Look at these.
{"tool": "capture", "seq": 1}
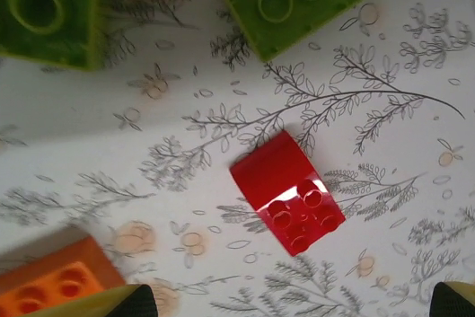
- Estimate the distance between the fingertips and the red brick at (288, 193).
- The gap is 2.4 inches.
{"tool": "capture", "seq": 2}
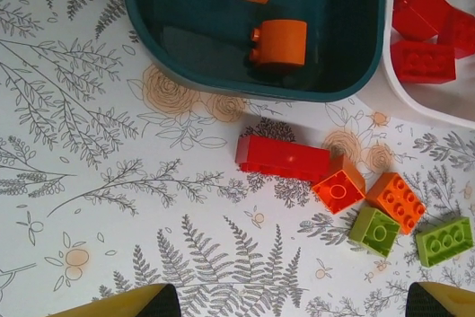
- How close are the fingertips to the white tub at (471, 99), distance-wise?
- The gap is 13.0 inches.
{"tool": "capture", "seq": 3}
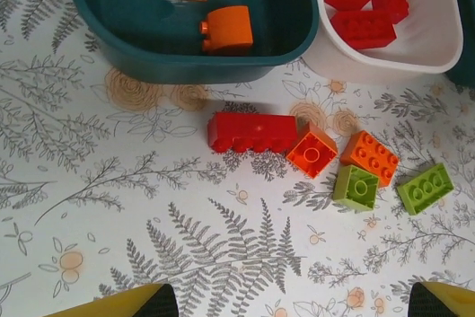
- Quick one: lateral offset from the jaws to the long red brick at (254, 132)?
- 1.0 inches to the left to line up with the long red brick at (254, 132).
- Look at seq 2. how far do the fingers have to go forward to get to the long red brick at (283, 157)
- 6.2 inches from the fingertips.
